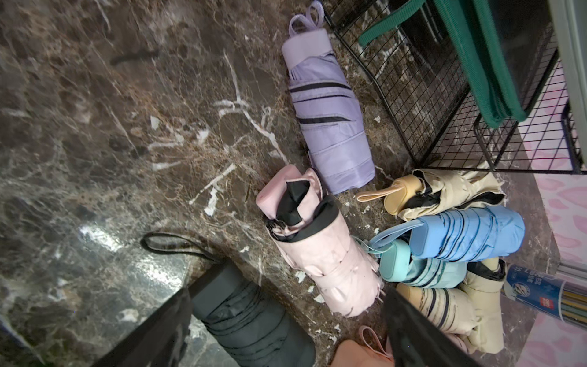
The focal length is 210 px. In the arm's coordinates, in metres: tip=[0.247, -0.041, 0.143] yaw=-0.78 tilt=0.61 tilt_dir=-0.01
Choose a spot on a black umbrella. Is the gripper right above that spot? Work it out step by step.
Black umbrella: at (251, 318)
Where the gripper would land: (229, 227)
Offset right in the picture ~ 0.012 m
Offset up in the picture ~ -0.076 m
Picture right, in the arm's axes = (cos(yaw), sin(yaw)) = (cos(-0.78), sin(-0.78)) = (0.711, -0.703)
Picture up, in the arm's axes = (-sin(yaw), cos(yaw)) = (0.703, 0.711)
Move = offset right * picture right + offset up * picture up = 0.012 * (0.711, -0.703) + (-0.076) * (0.703, 0.711) = (-0.045, -0.062) m
Goal = tip + move = (0.247, -0.041) + (-0.045, -0.062) = (0.202, -0.103) m
Length of the move = sqrt((-0.045)**2 + (-0.062)**2) = 0.077 m
Lined up (within 0.02 m)? 0.077 >= 0.02, so no
